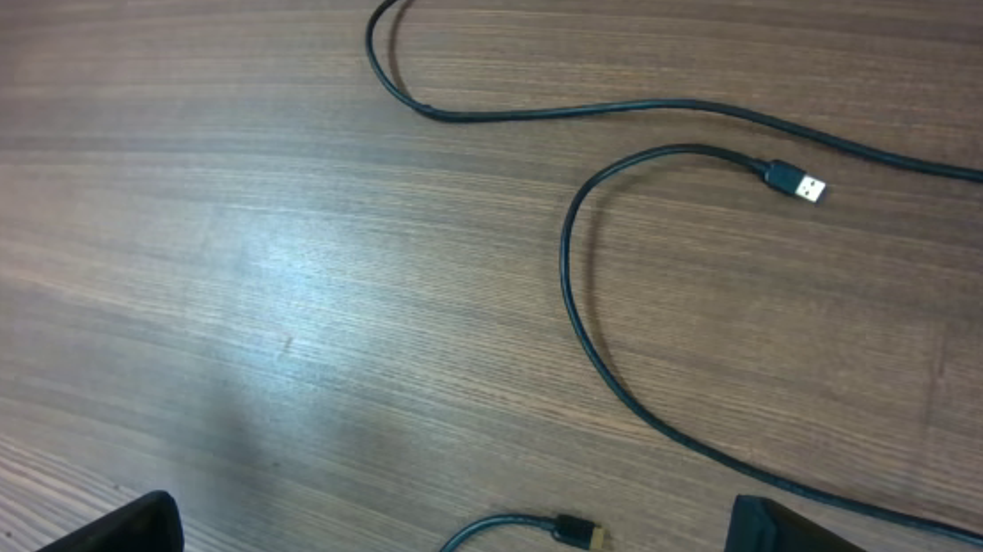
To line the gripper up with the black connector located at (577, 533), it needs to move 2.5 in right.
Looking down the gripper's axis, the fingertips are behind the black connector located at (577, 533) by 6.6 in.
In the tool frame, the up-or-down offset from the tool line to the black connector located at (577, 533) is 6.8 in down.
